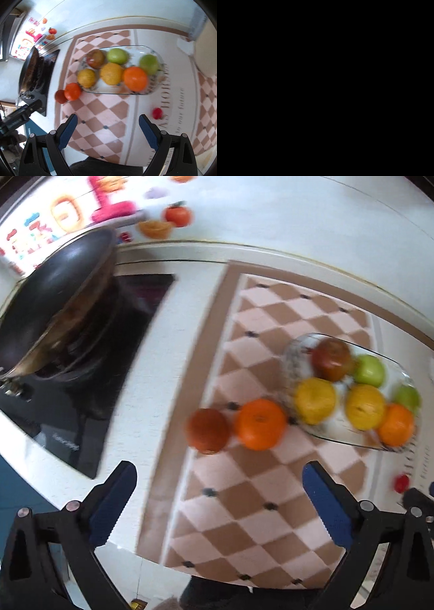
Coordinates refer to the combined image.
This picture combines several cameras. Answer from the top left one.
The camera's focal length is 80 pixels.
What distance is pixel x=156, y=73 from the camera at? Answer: 20.7 cm
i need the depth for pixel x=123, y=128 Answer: 22.7 cm
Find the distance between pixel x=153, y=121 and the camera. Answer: 20.4 cm
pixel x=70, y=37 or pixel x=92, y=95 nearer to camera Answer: pixel x=92, y=95
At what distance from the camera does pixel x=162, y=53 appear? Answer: 22.3 cm
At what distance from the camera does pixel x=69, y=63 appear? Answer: 34.5 cm
